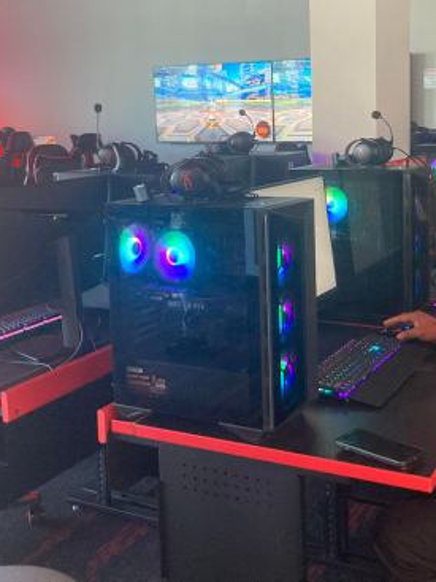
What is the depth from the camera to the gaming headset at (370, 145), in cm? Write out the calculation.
Edges: (373, 110), (373, 166)
True size across the view: about 18.8 cm
Size in pixels = 166 - 110 = 56 px
Focal length: about 790 px
Distance = focal length * true size / size in pixels = 790 * 18.8 / 56 = 265.2 cm
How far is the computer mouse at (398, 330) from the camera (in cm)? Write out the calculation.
Edges: (380, 327), (417, 327)
True size across the view: about 11.2 cm
Size in pixels = 417 - 380 = 37 px
Distance = focal length * true size / size in pixels = 790 * 11.2 / 37 = 239.1 cm
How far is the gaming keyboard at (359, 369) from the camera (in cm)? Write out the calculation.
Edges: (320, 395), (383, 335)
True size across the view: about 22.9 cm
Size in pixels = sqrt((383 - 320)^2 + (395 - 335)^2) = 87 px
Distance = focal length * true size / size in pixels = 790 * 22.9 / 87 = 207.9 cm
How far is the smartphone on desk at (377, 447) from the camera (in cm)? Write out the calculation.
Edges: (339, 436), (418, 461)
True size across the view: about 16.8 cm
Size in pixels = sqrt((418 - 339)^2 + (461 - 436)^2) = 83 px
Distance = focal length * true size / size in pixels = 790 * 16.8 / 83 = 159.9 cm
